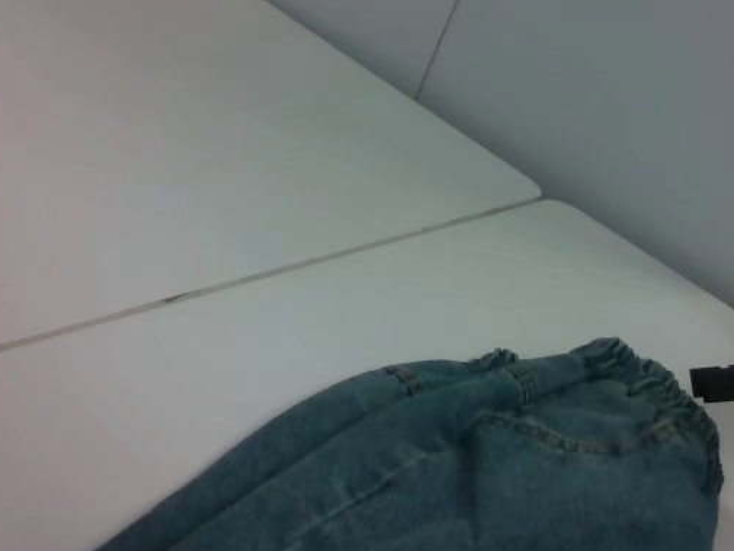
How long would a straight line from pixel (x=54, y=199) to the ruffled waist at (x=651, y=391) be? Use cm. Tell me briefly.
The estimated distance from the ruffled waist at (x=651, y=391) to pixel (x=54, y=199) is 38 cm.
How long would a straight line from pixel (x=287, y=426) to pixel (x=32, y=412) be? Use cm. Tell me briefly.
The estimated distance from pixel (x=32, y=412) to pixel (x=287, y=426) is 11 cm.
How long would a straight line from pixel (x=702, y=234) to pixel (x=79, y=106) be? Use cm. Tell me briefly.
The estimated distance from pixel (x=79, y=106) to pixel (x=702, y=234) is 54 cm.
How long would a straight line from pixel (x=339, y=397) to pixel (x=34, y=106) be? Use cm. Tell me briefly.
The estimated distance from pixel (x=34, y=106) to pixel (x=339, y=397) is 31 cm.
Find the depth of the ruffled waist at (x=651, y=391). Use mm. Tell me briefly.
The distance from the camera to the ruffled waist at (x=651, y=391) is 551 mm.
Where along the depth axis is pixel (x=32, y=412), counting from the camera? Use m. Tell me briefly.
Pixel (x=32, y=412) sits 0.38 m from the camera.
